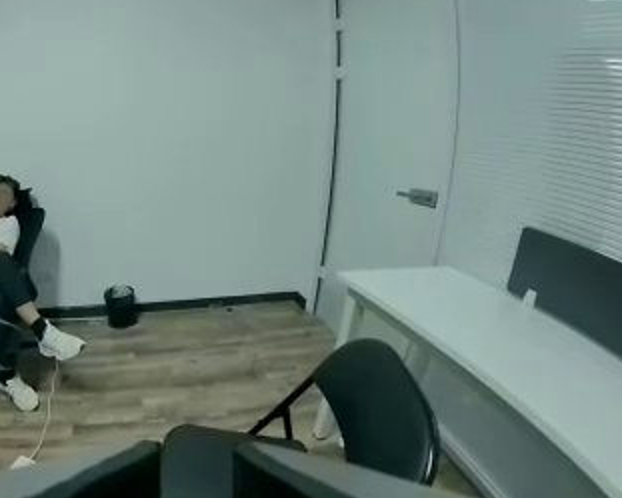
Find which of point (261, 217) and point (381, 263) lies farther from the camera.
point (261, 217)
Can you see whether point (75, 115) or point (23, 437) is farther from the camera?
point (75, 115)
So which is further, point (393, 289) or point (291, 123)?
point (291, 123)
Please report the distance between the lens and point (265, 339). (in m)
1.96
